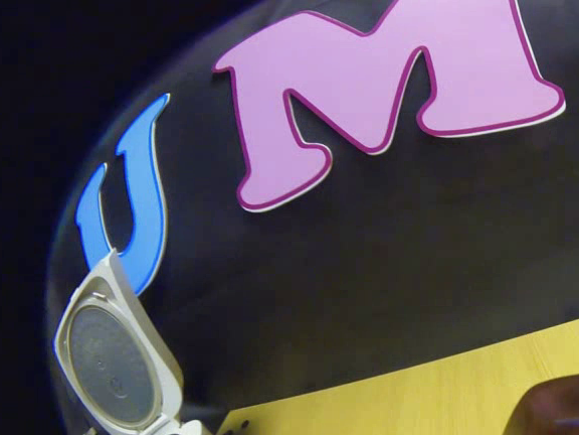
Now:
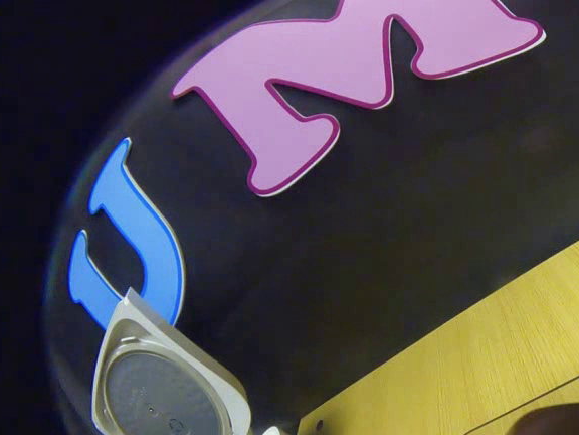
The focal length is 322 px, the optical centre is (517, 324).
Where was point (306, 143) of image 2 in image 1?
[297, 170]
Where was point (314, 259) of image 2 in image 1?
[277, 282]
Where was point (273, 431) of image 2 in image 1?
[196, 424]
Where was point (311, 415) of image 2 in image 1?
[240, 411]
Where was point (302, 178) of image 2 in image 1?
[285, 204]
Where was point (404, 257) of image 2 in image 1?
[360, 304]
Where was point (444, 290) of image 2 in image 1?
[390, 343]
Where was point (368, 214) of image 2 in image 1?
[337, 257]
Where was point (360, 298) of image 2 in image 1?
[310, 329]
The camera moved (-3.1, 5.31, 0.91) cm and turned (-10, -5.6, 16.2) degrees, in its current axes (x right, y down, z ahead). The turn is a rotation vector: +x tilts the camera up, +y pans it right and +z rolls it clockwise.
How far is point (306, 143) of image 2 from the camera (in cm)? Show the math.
Match in image 1: (297, 170)
Lens distortion: too large to triangulate
Depth by eye ≈ 21.4 cm
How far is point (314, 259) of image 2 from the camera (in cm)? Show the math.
Match in image 1: (277, 282)
Lens distortion: too large to triangulate
Depth by eye ≈ 32.0 cm
